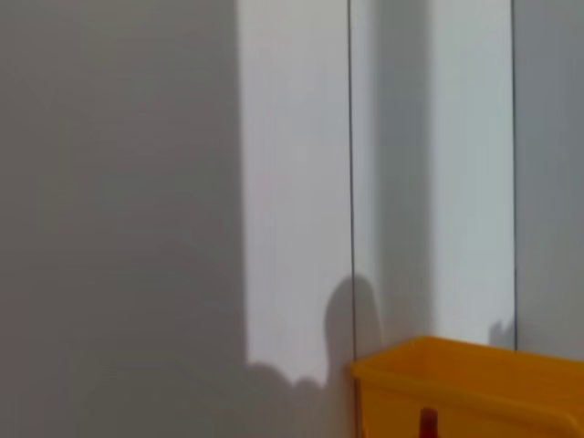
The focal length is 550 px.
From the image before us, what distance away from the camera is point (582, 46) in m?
0.76

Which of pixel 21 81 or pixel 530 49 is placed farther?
pixel 530 49

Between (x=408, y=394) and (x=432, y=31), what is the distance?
1.328ft

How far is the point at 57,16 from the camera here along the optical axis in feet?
0.97

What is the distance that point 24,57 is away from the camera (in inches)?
11.17

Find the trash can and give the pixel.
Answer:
[474,388]

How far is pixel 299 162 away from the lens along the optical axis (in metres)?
0.46

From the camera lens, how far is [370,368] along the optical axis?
50.7 centimetres

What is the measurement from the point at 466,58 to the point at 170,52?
1.568ft

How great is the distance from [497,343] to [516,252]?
135 mm

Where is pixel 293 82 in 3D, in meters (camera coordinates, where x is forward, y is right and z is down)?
(0.447, 0.006, -0.112)

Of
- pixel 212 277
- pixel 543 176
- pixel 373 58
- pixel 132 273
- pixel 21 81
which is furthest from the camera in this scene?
pixel 543 176

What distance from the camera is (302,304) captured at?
18.35 inches

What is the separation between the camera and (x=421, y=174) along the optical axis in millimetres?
624

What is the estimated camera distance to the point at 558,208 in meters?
0.78

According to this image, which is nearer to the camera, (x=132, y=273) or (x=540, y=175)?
(x=132, y=273)

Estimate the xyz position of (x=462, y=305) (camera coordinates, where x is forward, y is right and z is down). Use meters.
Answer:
(0.710, 0.224, 0.107)

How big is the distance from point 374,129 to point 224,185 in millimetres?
211
